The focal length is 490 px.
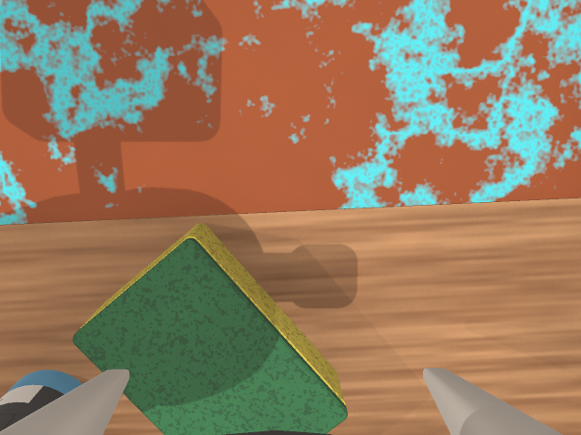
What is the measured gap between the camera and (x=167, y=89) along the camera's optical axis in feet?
0.74

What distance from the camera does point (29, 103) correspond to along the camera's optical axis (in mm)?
223

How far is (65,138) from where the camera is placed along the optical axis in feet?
0.74

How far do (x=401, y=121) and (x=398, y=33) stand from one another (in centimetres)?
4.0

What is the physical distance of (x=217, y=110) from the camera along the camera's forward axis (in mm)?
228

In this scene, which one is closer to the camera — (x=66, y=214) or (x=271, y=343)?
(x=271, y=343)

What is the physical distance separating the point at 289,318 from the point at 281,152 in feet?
0.27

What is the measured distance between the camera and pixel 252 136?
231mm

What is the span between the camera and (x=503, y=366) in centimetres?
25.7

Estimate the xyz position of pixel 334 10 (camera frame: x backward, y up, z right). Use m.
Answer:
(-0.222, 0.094, 0.020)

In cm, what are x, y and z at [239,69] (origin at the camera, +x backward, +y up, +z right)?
(-22.5, 6.8, -2.4)

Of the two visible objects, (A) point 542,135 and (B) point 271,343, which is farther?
(A) point 542,135

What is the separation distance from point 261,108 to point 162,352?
118 millimetres

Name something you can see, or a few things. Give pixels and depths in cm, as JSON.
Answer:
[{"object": "sponge", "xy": [211, 348], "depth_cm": 20.7}]

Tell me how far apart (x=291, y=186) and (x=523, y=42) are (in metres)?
0.12

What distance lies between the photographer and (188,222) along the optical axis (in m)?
0.24

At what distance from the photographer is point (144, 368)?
0.21 metres
